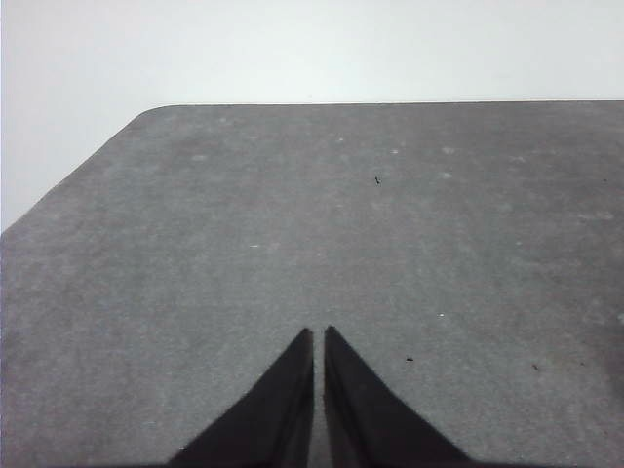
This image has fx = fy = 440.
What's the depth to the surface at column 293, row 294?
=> about 31.7 centimetres
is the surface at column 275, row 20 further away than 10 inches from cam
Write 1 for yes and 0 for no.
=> 1
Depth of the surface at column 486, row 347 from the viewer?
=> about 27.3 centimetres
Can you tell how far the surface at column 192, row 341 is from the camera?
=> about 28.1 centimetres
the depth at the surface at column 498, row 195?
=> about 43.8 centimetres
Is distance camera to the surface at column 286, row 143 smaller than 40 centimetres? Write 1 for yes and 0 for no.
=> 0
